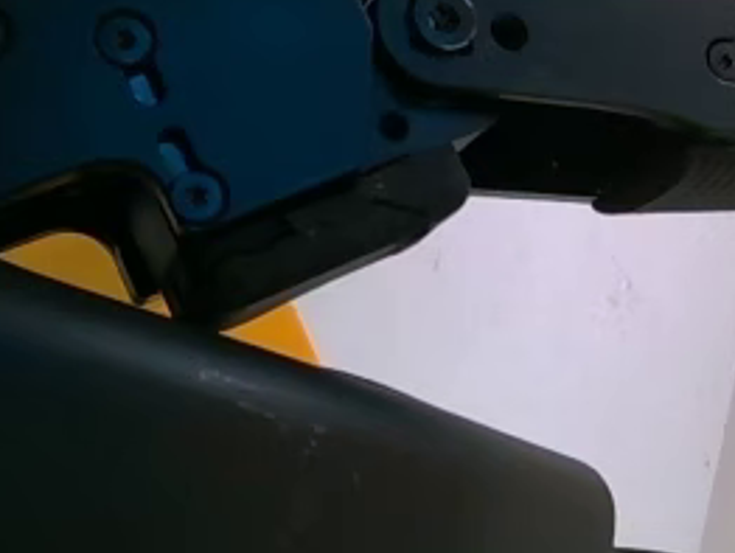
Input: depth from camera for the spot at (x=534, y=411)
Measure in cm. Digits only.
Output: 38.0
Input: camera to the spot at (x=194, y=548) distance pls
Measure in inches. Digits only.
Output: 2.6
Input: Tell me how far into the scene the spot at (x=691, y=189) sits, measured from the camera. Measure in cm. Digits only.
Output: 9.8
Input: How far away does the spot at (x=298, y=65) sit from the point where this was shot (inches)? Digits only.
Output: 3.4
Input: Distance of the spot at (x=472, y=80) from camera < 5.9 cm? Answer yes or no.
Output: No
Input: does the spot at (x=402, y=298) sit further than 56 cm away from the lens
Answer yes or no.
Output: No
